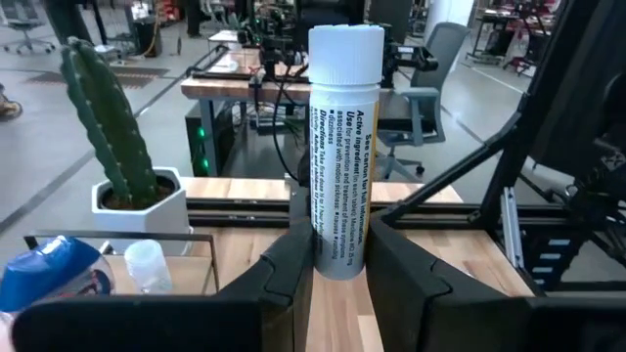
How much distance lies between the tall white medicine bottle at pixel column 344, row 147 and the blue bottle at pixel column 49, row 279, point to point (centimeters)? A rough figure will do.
Just about 28 centimeters.

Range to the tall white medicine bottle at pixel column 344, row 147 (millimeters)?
I'd say 86 millimeters.

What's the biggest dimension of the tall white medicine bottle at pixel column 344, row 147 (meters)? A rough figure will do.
Roughly 0.07 meters at its longest.

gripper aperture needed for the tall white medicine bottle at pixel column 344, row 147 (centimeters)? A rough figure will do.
It measures about 2 centimeters.

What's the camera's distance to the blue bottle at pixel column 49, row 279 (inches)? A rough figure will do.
The depth is 10 inches.

